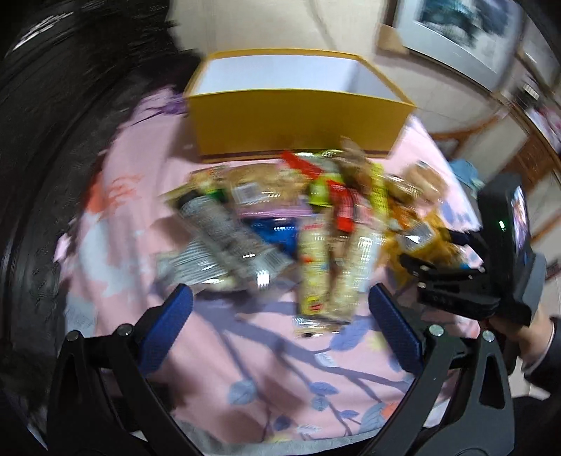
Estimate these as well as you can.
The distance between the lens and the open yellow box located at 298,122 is 11in.
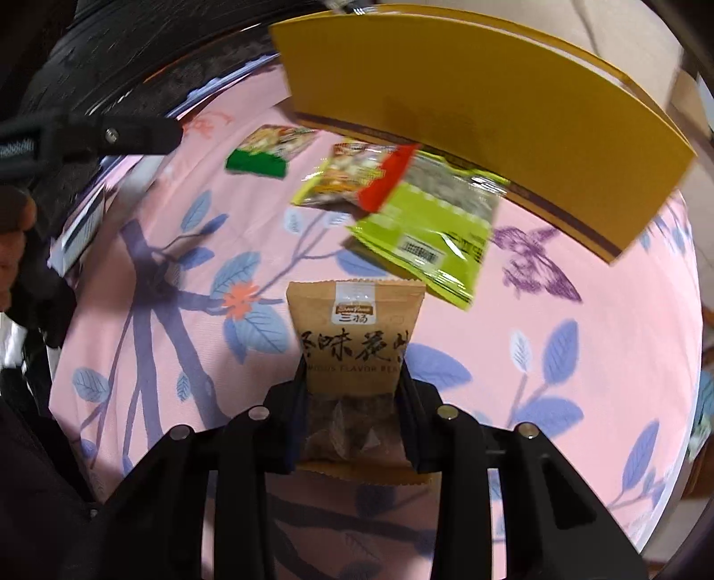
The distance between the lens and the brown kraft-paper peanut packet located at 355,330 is 4in.
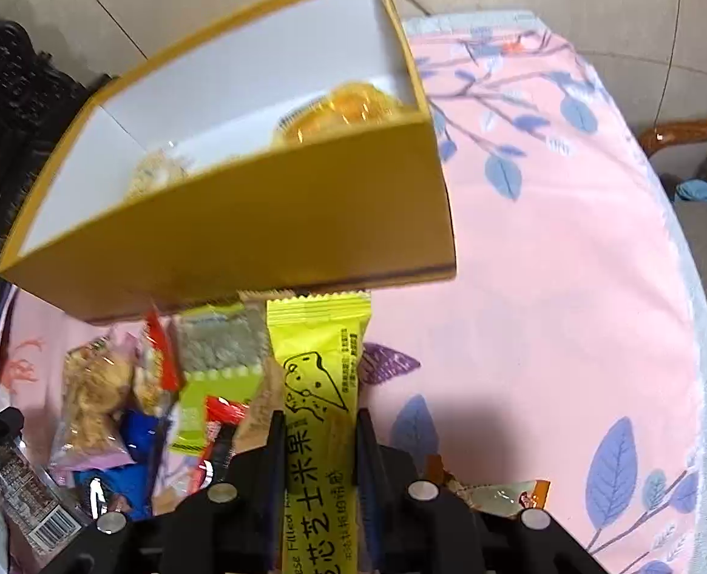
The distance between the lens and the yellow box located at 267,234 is 7in.
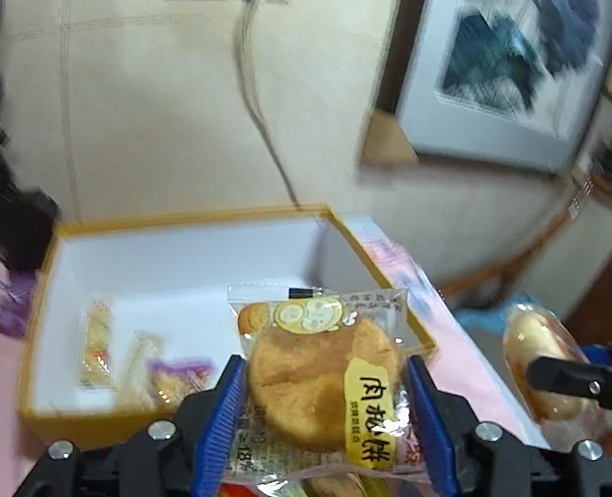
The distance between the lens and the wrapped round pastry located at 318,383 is 4in.
